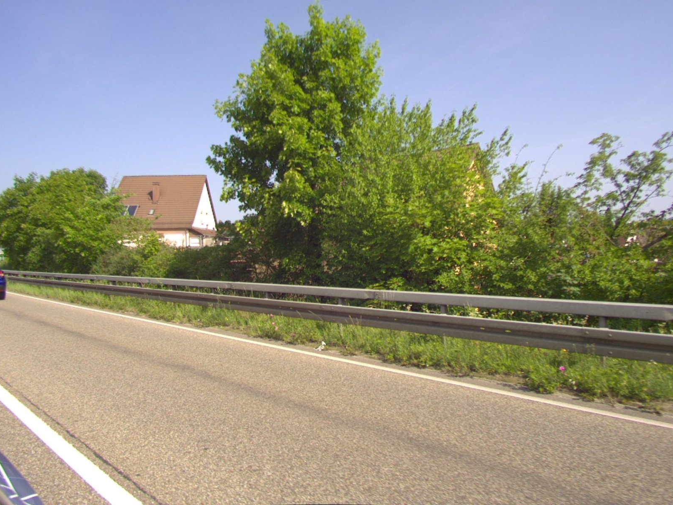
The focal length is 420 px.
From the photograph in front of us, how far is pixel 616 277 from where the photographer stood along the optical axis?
6.50 m

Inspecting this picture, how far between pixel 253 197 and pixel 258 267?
4550 mm

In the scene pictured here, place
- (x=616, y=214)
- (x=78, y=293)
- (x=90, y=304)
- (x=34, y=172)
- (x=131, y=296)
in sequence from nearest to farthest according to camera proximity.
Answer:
1. (x=616, y=214)
2. (x=131, y=296)
3. (x=90, y=304)
4. (x=78, y=293)
5. (x=34, y=172)

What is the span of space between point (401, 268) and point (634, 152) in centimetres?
469

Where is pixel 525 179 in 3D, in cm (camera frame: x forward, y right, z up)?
(889, 397, 148)

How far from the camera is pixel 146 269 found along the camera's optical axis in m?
15.8

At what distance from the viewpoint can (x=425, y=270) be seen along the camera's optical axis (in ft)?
28.2

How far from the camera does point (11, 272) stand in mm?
14586

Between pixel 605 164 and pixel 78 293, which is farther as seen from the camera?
pixel 78 293

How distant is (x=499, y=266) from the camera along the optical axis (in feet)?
24.9

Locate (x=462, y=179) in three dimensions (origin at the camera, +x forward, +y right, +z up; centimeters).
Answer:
(779, 233, 132)

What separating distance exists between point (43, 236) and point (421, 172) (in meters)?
24.9

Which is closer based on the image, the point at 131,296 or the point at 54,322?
the point at 54,322

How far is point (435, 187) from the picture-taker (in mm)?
9940

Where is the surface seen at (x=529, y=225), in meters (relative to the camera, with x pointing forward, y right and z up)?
(8.03, 3.67, 0.50)

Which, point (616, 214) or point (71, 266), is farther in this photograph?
point (71, 266)

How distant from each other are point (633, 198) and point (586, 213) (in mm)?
1202

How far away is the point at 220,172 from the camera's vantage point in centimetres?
1117

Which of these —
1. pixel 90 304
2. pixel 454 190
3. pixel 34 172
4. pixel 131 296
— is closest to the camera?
pixel 454 190

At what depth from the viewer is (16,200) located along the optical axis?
2710 centimetres

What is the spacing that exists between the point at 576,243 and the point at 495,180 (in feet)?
7.06

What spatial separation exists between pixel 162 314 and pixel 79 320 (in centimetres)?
204

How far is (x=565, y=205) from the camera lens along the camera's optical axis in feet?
27.8
